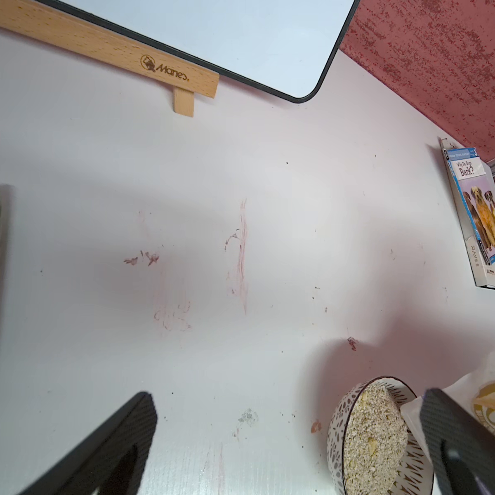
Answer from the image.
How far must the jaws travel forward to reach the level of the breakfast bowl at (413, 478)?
Only counting the approach direction, the breakfast bowl at (413, 478) is forward of the fingertip plane by 3.0 inches.
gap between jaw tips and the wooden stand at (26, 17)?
Measured from the fingertips, the wooden stand at (26, 17) is 10.6 inches away.
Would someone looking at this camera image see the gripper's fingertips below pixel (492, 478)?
No.
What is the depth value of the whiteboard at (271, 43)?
Measured from the camera, the whiteboard at (271, 43) is 10.2 inches away.
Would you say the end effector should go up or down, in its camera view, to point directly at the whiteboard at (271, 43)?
To aim directly at the whiteboard at (271, 43), the end effector must shift, in its own camera frame, up.
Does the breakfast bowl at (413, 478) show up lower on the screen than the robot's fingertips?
Yes.
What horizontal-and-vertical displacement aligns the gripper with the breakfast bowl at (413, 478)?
The alignment correction needed for the breakfast bowl at (413, 478) in the end effector's frame is 4.5 inches to the right and 8.2 inches down.
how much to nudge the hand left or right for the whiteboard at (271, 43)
With respect to the gripper tips, the lateral displacement of the whiteboard at (271, 43) is 0.7 inches to the left.
